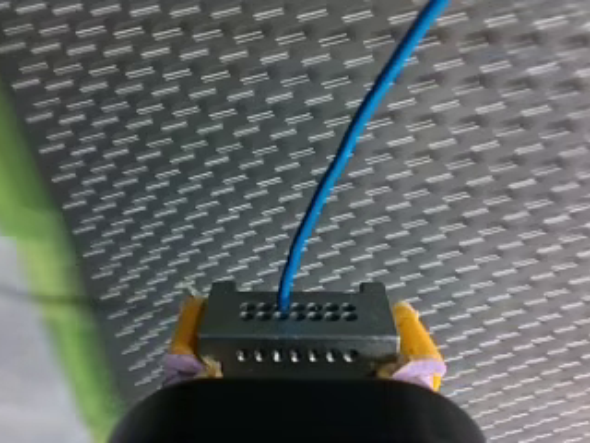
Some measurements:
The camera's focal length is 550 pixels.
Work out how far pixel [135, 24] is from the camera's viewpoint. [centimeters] ~26.8 cm
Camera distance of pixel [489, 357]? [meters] ~0.359 m
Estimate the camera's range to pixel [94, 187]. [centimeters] ~33.7 cm
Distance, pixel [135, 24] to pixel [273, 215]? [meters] ~0.123 m
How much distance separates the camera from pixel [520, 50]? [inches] ~9.5 in
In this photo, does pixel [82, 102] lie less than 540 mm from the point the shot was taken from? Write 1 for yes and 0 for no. 1
